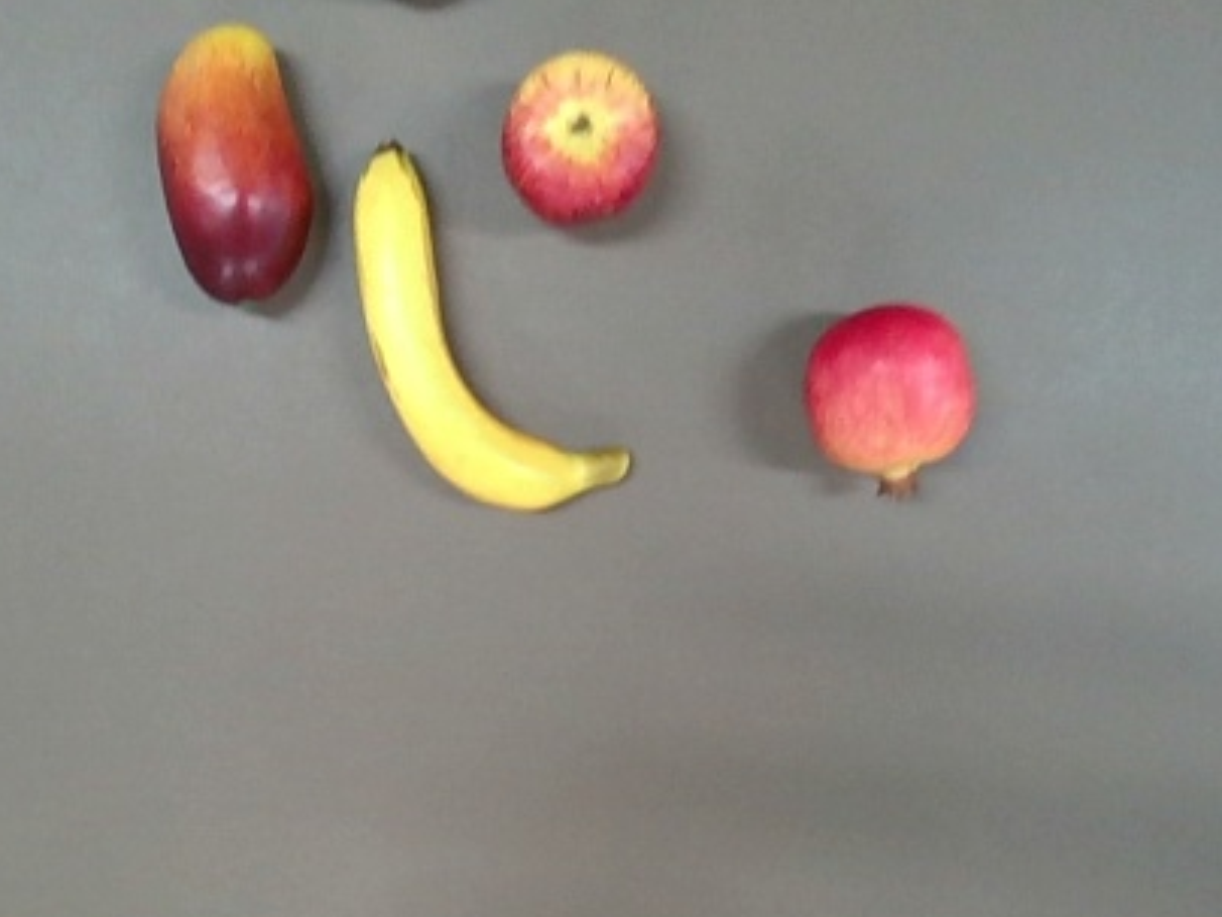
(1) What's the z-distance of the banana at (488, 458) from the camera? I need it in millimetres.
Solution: 563 millimetres
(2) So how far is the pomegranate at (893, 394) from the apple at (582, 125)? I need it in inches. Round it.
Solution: 7 inches
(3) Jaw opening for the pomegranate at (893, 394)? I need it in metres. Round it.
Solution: 0.08 metres
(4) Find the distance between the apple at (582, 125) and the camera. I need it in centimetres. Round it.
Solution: 50 centimetres
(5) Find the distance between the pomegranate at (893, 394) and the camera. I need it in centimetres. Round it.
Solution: 51 centimetres
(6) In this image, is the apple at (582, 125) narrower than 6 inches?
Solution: Yep
